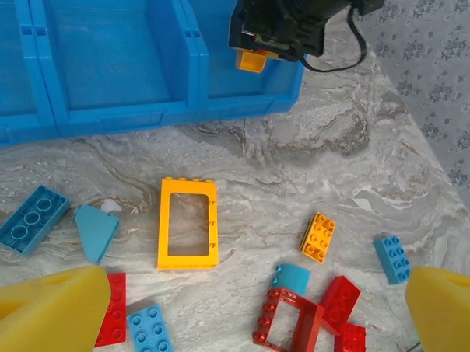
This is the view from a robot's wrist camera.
If a tape measure were stretched from the orange brick at [319, 235] to the blue wedge, which way would it unroll in the image, right or left?
Answer: left
When the blue brick at [391, 259] is dragged toward the photo's centre, which side of it leads, left or right?
Answer: left
In the camera image, if the gripper moves a little to the left, is it moving toward or away from the orange brick at [319, 235]?
Answer: away from
Would the blue wedge have to shift right in the image to move horizontally toward the blue brick at [391, 259]?
Answer: yes
